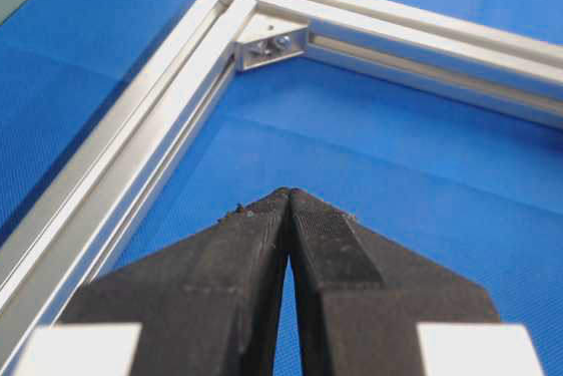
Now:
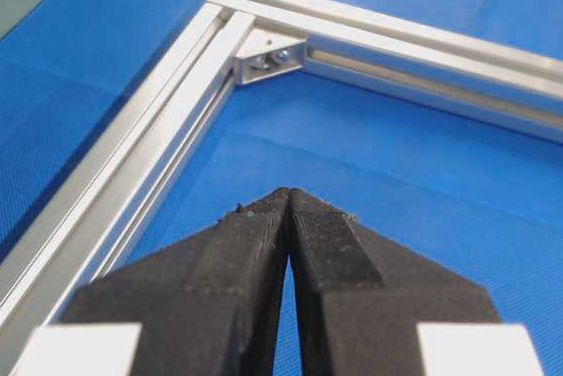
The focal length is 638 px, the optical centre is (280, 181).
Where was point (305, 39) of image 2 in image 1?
[306, 25]
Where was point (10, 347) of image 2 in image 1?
[11, 329]
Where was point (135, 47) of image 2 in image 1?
[135, 32]
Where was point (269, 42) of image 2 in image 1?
[271, 27]
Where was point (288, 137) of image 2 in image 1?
[288, 123]
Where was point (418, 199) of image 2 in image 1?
[419, 184]
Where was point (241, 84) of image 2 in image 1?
[242, 70]
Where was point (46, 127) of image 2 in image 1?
[46, 112]
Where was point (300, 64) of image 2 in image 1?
[301, 50]
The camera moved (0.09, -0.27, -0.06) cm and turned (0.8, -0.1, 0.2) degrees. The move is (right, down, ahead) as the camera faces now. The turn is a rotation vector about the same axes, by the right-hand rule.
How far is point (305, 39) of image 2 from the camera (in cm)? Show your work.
In image 1: (306, 25)
Lens distortion: small
Corrected for the turn = (306, 25) rotated by (-0.8, 0.1, -0.2) degrees = (307, 34)
Disparity in y = 34 - 39 = -5 px, too small to triangulate
Estimated depth ≈ 34.6 cm
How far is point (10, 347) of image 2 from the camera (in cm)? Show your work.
In image 1: (11, 329)
Lens distortion: small
Corrected for the turn = (11, 329) rotated by (-0.8, 0.1, -0.2) degrees = (12, 339)
Disparity in y = 339 - 347 = -8 px, too small to triangulate
Estimated depth ≈ 22.7 cm
